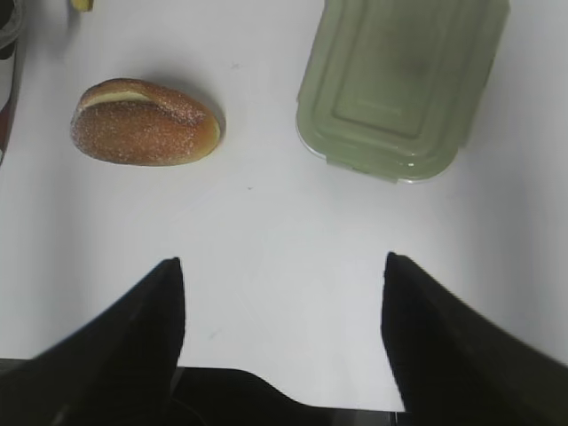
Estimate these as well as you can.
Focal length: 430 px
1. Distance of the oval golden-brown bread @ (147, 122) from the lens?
approximately 30.3 cm
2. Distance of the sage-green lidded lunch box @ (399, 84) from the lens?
approximately 25.9 cm
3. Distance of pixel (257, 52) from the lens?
approximately 34.3 cm
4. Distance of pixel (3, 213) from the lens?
approximately 40.2 cm
